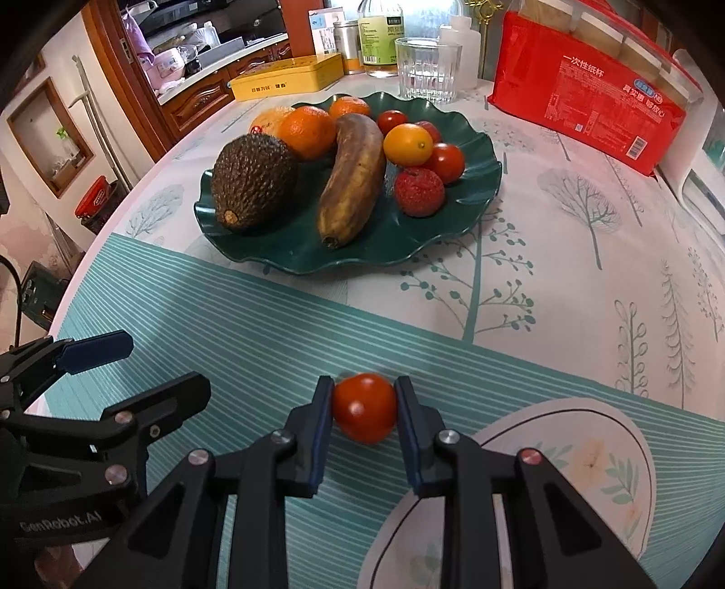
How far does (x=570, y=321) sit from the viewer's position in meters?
0.136

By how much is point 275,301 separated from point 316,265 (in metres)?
0.038

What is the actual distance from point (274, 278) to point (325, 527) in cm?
14.5

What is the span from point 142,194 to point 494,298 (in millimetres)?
415

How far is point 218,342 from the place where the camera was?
15.1 centimetres

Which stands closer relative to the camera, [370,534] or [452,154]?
[370,534]

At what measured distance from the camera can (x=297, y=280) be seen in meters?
0.165

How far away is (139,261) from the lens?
19.6cm

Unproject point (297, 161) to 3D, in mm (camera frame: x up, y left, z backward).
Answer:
(111, 49, -178)

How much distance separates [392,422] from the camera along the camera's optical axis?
11.0 centimetres

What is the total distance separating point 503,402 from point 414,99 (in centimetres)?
28.4

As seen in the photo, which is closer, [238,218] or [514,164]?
[238,218]

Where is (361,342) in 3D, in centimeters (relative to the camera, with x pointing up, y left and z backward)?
(-1.6, 0.1, -14.4)

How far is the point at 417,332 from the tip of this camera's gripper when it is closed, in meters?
0.040

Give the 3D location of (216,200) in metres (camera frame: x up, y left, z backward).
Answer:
(0.071, 0.094, -0.148)

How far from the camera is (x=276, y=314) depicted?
0.156 metres

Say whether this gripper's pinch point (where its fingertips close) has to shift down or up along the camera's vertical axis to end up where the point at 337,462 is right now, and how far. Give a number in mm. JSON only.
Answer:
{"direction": "down", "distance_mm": 35}

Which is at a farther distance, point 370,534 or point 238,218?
point 238,218

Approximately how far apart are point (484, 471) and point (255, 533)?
6.0 centimetres

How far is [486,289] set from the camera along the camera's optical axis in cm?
15.0

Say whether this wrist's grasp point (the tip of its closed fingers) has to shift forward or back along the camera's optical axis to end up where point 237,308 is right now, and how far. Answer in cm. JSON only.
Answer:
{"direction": "forward", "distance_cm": 3.1}

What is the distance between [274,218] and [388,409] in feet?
0.472

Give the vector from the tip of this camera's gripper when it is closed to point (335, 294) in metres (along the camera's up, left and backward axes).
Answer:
(0.047, 0.017, -0.028)

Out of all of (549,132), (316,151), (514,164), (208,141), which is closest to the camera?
(316,151)

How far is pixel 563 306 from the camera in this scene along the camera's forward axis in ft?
0.460

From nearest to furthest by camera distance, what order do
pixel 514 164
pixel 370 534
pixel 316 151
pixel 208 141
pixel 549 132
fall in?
1. pixel 370 534
2. pixel 316 151
3. pixel 514 164
4. pixel 549 132
5. pixel 208 141

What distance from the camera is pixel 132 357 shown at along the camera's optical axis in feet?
0.500
